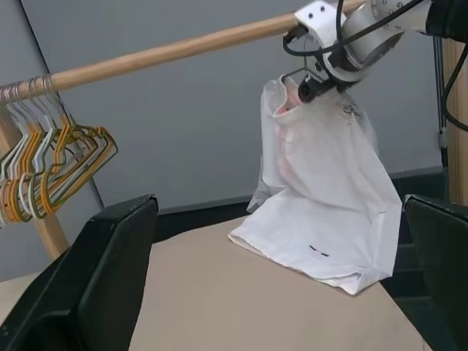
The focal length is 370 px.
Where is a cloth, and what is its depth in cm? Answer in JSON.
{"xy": [325, 219], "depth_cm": 58.7}
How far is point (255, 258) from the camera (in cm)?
54.2
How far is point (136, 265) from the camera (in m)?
0.08
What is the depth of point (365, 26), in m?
0.41
